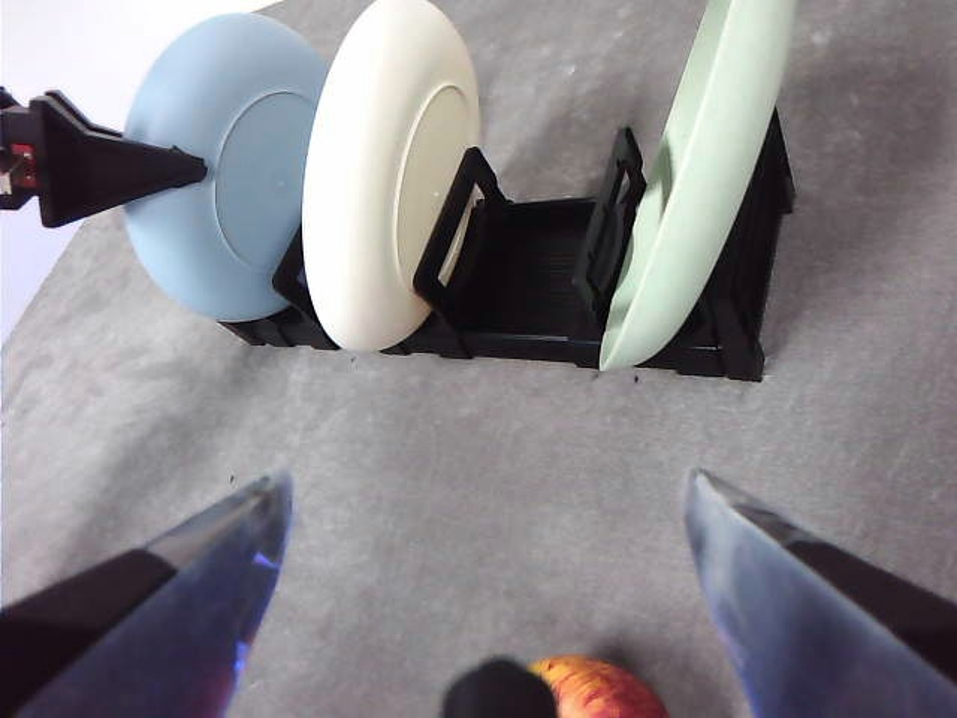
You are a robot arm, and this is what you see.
- What side-to-side motion aligns the claw with the apple at (x=598, y=690)? (in m) Answer in a sentence.
- Measured left/right from the fingertips, the apple at (x=598, y=690) sits 0.040 metres to the right.
- In the wrist camera image, does the gripper need to move up or down to point straight at the apple at (x=598, y=690)? Answer in a sentence.
- Seen from the hand camera, aiming at the apple at (x=598, y=690) calls for a shift down.
- What is the forward (approach-axis) distance from the jaw tips to the apple at (x=598, y=690)? (in m) Answer in a sentence.
- Depth-wise, along the approach, the apple at (x=598, y=690) lies in front of the fingers by 0.071 metres.
